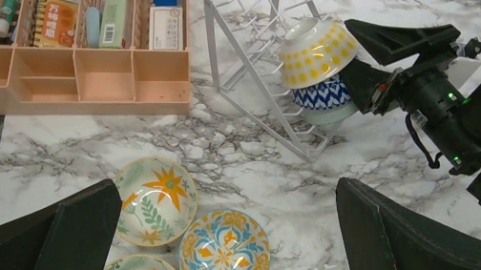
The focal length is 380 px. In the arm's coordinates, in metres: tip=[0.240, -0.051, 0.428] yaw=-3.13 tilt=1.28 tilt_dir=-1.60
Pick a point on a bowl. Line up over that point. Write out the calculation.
Bowl: pixel (224, 251)
Where the gripper would land: (200, 267)
Gap right in the image ≈ 0.033 m
Gap up in the image ≈ 0.023 m
Image right, in the arm's axes = (cos(yaw), sin(yaw)) = (cos(-3.13), sin(-3.13)) = (-1.000, -0.012)
Image up, in the arm's axes = (-sin(yaw), cos(yaw)) = (0.012, -1.000)
Move = gap right · image right + gap up · image up = 0.033 · (-1.000, -0.012) + 0.023 · (0.012, -1.000) = (-0.033, -0.023) m
Goal = tip + move = (0.240, -0.051) + (-0.033, -0.023) = (0.207, -0.074) m
Distance to move = √((-0.033)² + (-0.023)²) = 0.040 m
Lined up before the move (within 0.02 m)? 0.040 ≥ 0.02, so no
